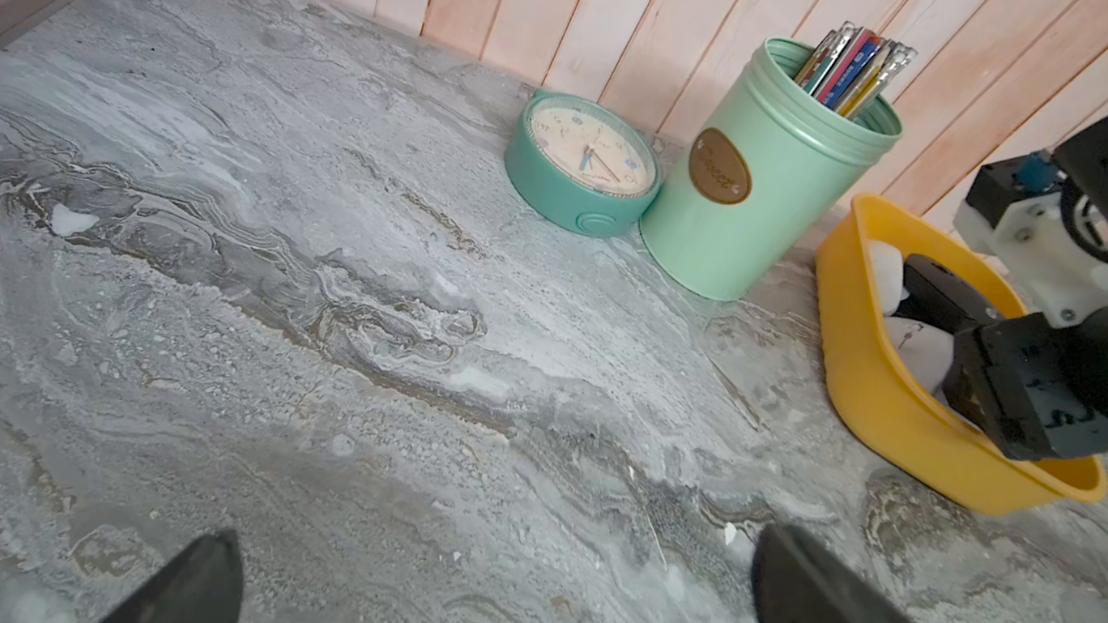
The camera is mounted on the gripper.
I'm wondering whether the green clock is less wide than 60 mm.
no
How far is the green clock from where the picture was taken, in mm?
418
